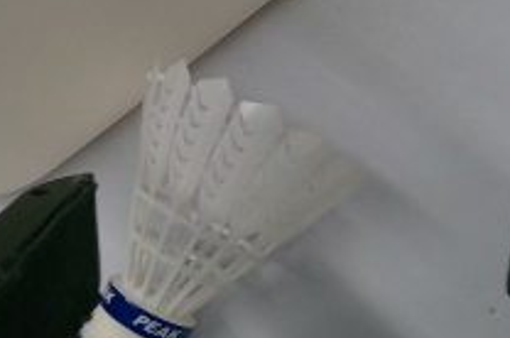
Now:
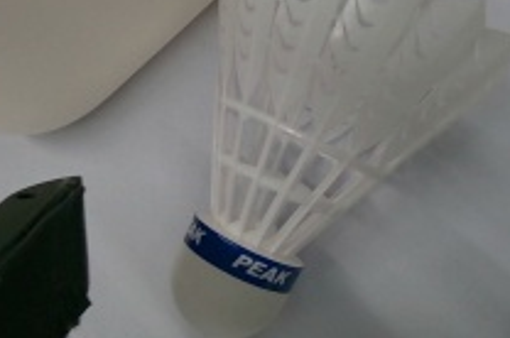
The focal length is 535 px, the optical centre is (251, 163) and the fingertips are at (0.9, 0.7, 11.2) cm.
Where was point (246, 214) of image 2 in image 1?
[148, 282]
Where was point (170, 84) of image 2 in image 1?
[110, 160]
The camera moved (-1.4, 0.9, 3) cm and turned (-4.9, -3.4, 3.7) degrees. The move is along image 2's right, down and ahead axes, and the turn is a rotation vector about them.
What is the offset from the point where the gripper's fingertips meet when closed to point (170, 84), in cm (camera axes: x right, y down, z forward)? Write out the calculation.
Match in image 1: (110, 160)
Lens distortion: small
Corrected for the turn = (110, 160) rotated by (4.9, 3.4, -3.7) degrees = (142, 123)
Disparity in y = 123 - 84 = 39 px
Pixels from centre = 123 - 163 = -40 px
Depth = (focal length · move down - pixels from centre · move ahead) / disparity = (535 · 0.9 - (-40) · 3) / 39 = (481.5 - (-120)) / 39 = 601.5 / 39 = 15.4 cm
Right of the camera = (x - centre x) · depth / focal length = (170 - 251) · 15.4 / 535 = -2.3 cm
Down from the camera = (y - centre y) · depth / focal length = (84 - 163) · 15.4 / 535 = -2.3 cm
From the fingertips = (right, down, depth) - fingertips = (-2.3, -2.3, 15.4) - (0.9, 0.7, 11.2) = (-3.2, -3.0, 4.2) cm
Between the fingers? no
